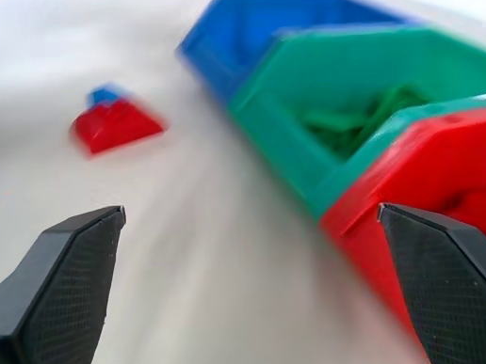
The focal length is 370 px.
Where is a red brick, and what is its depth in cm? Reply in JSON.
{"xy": [116, 124], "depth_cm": 26.6}
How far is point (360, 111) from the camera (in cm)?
31.4
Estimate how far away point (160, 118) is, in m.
0.321
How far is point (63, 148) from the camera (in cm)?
28.1
